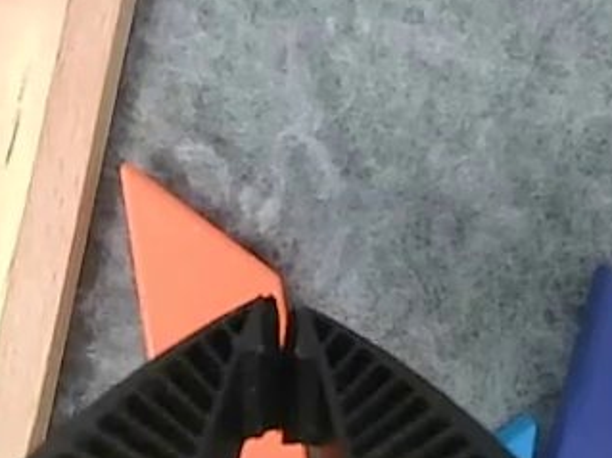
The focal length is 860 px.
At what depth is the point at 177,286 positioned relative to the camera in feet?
0.509

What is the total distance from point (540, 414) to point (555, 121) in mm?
57

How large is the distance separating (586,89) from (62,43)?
0.322ft

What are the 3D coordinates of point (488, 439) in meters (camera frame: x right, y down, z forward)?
(0.021, 0.024, 0.099)

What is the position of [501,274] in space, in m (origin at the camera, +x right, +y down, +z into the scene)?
(0.038, 0.009, 0.165)

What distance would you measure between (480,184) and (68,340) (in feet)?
0.273

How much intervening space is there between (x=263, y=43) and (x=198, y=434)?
8.4 cm

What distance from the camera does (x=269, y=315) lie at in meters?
0.130

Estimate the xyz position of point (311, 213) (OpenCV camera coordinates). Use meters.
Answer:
(0.001, -0.003, 0.165)

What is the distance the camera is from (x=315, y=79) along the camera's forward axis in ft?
0.540

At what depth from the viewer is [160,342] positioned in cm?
15.6

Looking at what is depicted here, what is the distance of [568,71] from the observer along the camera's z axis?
0.165 metres

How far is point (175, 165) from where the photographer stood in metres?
0.164

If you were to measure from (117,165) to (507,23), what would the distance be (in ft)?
0.260

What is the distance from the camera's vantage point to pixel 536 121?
16.5 centimetres

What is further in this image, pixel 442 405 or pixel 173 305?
pixel 173 305

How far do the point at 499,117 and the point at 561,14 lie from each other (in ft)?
0.078

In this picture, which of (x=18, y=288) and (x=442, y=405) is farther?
(x=18, y=288)

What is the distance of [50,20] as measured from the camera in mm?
164

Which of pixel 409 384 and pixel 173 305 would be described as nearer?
pixel 409 384

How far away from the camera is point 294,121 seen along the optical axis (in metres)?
0.165
